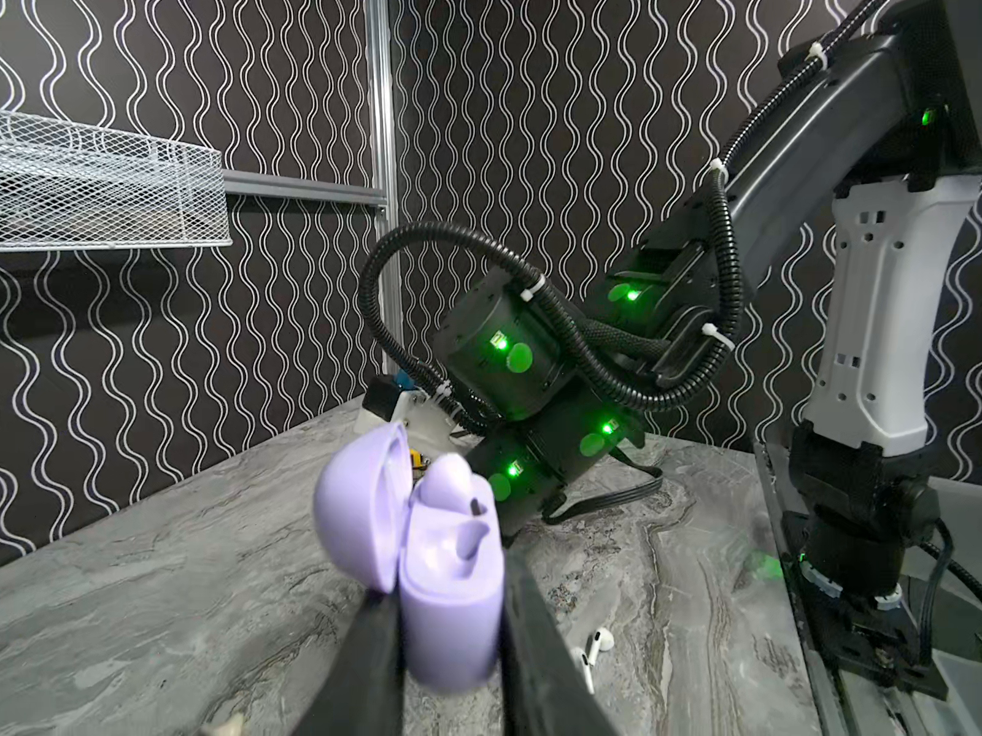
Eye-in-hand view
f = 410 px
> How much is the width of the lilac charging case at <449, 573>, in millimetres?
29 mm
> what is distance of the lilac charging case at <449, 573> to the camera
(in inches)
3.1 in
